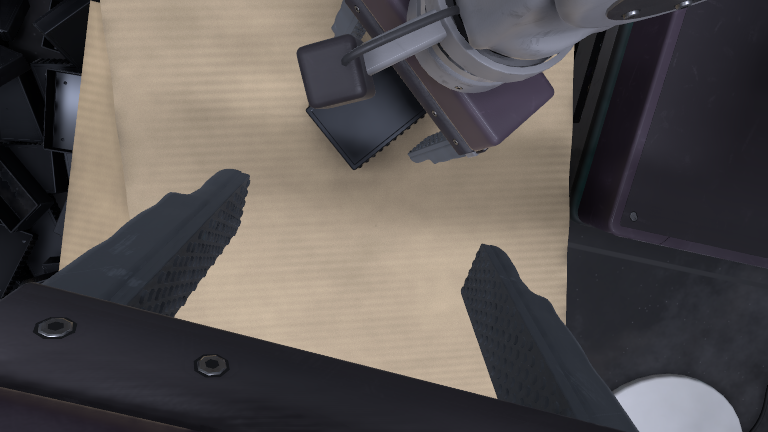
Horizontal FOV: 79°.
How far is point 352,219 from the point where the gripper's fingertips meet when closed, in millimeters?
265

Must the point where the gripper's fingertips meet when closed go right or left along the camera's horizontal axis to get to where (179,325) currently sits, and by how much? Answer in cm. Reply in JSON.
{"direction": "left", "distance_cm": 2.1}

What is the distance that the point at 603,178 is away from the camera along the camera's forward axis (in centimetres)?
54.8

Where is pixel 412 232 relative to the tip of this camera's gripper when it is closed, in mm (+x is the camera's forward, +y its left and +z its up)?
(270, -37, -8)

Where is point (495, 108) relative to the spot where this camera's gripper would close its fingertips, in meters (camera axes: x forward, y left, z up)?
(0.052, -0.066, 0.063)

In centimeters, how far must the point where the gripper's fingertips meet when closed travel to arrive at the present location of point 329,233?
26.7

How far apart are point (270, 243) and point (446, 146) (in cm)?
21.4

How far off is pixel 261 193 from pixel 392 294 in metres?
0.161

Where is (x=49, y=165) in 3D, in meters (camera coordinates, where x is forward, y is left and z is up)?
(0.651, 0.466, 0.070)

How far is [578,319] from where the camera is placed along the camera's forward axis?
80.1 centimetres

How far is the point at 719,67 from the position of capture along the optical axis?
0.495m

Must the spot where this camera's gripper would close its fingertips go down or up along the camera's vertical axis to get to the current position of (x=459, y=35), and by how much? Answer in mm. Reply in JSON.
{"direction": "up", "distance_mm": 79}

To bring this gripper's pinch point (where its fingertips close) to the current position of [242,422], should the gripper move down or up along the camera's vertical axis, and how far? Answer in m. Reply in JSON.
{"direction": "down", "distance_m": 0.017}

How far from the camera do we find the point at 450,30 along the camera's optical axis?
7.18 inches

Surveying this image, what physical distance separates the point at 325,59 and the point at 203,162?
0.290 meters

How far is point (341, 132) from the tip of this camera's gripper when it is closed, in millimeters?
233

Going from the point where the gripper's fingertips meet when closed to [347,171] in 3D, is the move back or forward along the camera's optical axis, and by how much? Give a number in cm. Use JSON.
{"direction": "forward", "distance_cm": 25.5}

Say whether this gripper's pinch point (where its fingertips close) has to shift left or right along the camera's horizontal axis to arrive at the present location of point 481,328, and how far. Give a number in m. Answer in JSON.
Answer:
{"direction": "right", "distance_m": 0.043}

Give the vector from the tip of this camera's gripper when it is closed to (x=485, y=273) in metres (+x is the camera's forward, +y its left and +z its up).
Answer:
(-0.014, -0.046, -0.013)

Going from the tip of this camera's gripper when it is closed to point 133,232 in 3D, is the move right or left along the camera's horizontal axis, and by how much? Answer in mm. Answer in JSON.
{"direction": "left", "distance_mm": 50}
